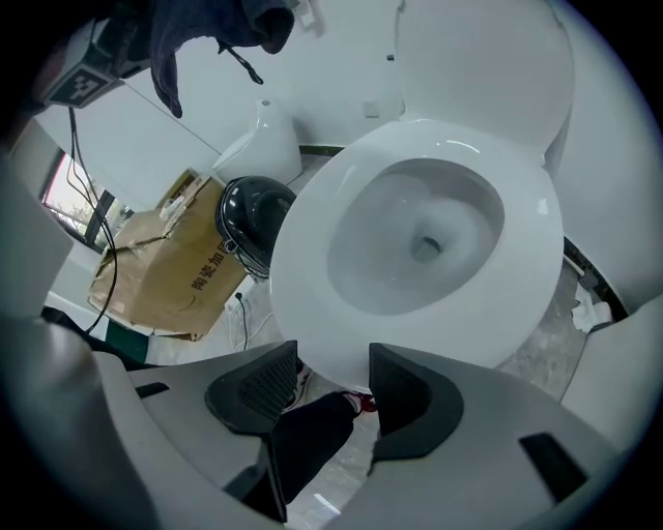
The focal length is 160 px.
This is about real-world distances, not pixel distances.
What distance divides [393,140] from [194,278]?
81.4 centimetres

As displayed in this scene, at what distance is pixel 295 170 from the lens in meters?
1.020

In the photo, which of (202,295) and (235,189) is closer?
(235,189)

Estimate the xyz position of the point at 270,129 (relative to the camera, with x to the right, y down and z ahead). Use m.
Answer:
(-0.384, -0.832, 0.731)

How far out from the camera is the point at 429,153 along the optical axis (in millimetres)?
212

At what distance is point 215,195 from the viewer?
474 millimetres

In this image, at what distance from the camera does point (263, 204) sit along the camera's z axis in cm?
44.7

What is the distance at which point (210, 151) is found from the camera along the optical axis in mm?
968

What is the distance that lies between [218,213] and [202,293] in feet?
1.269

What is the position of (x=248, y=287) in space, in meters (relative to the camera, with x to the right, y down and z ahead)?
(-0.405, 0.096, 0.678)

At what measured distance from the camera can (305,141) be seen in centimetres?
109.6

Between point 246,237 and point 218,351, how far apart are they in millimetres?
585

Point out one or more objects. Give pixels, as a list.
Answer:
- white toilet seat (306, 239)

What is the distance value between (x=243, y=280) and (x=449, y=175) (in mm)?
846

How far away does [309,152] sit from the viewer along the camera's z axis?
1.184 meters

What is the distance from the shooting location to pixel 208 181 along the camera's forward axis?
439 millimetres

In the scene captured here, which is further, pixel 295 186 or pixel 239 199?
pixel 295 186

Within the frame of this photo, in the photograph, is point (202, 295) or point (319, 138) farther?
point (319, 138)
